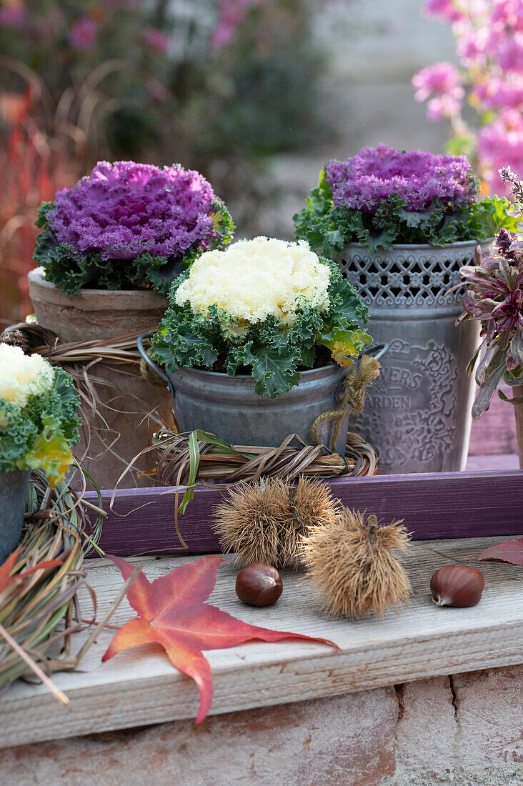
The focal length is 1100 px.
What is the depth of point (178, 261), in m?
0.87
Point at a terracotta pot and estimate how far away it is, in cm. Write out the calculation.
Location: (119, 379)
Edges: (88, 290), (140, 485)
Size in pixels = √((140 - 88)² + (485 - 290)²) = 202 px
Physical size ≈ 16.3 cm
Distance = focal length × physical size / size in pixels = 1100 × 16.3 / 202 = 88.8 cm
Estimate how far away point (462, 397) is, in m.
0.89
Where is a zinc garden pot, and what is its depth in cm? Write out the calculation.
Location: (416, 355)
Edges: (409, 245), (424, 471)
Size in pixels = √((424 - 409)² + (471 - 245)²) = 226 px
Physical size ≈ 18.0 cm
Distance = focal length × physical size / size in pixels = 1100 × 18.0 / 226 = 87.6 cm
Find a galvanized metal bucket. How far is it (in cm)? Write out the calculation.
Location: (253, 409)
Edges: (173, 398), (348, 416)
Size in pixels = √((348 - 173)² + (416 - 398)²) = 176 px
Physical size ≈ 12.4 cm
Distance = focal length × physical size / size in pixels = 1100 × 12.4 / 176 = 77.5 cm
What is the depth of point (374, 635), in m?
0.68
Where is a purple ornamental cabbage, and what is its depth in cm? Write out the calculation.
Location: (396, 203)
Edges: (296, 214), (505, 199)
Size in pixels = √((505 - 296)² + (214 - 199)²) = 210 px
Physical size ≈ 16.5 cm
Distance = focal length × physical size / size in pixels = 1100 × 16.5 / 210 = 86.4 cm
